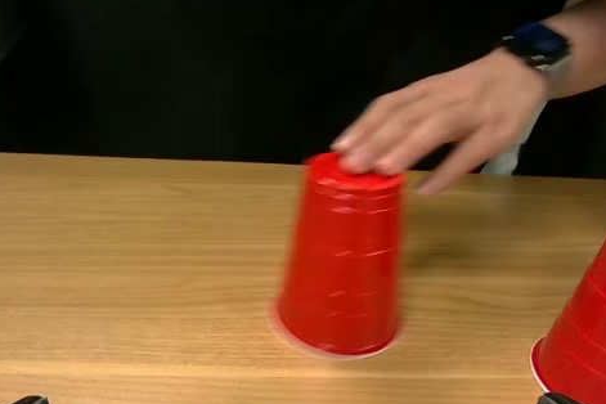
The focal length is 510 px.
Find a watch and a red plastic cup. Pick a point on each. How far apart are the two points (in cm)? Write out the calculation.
Watch: pixel (543, 49), depth: about 36.4 cm
Red plastic cup: pixel (337, 306), depth: about 32.0 cm
Difference in the image plane: about 24.0 cm
Depth difference = 36.4 - 32.0 = 4.4 cm
Distance = sqrt(difference in the image plane^2 + depth difference^2) = sqrt(24.0^2 + 4.4^2) = 24.4 cm
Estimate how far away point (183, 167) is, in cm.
58.8
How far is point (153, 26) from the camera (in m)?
0.603
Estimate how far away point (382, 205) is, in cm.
29.7
